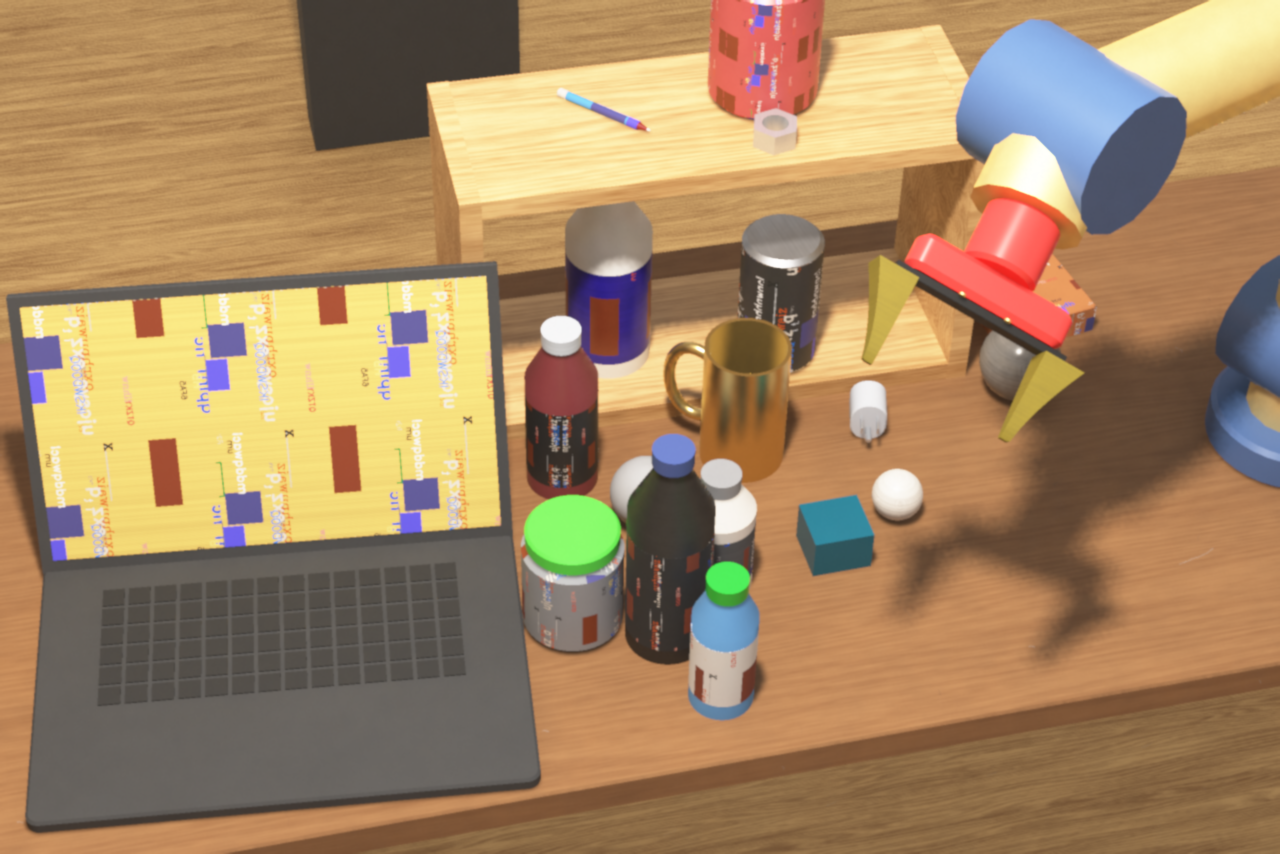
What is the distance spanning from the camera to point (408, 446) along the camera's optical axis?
1787mm

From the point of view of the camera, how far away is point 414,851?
8.723 feet

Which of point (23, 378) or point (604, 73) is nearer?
point (23, 378)

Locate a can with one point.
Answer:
(783, 279)

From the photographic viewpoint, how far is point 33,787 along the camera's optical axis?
164.2cm

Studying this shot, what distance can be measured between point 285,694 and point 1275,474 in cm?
79.1

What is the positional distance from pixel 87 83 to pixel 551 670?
7.298 ft

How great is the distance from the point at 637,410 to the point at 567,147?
9.59 inches

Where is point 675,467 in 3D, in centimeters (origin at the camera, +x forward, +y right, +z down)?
(162.9, 2.4, 2.8)

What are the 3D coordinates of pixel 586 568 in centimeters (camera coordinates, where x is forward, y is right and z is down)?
(169.2, -3.8, 10.1)

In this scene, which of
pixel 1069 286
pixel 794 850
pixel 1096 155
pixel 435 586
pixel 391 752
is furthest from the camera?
pixel 794 850

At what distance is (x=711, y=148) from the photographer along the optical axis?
179.3 cm

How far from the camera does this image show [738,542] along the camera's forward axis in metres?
1.747

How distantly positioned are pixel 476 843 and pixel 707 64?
3.680 feet

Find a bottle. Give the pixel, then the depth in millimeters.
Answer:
(610, 284), 1875 millimeters

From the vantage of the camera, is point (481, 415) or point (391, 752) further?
point (481, 415)

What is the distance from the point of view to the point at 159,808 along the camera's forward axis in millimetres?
1631

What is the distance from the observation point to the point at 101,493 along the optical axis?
1770 mm

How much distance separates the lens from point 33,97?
12.024ft
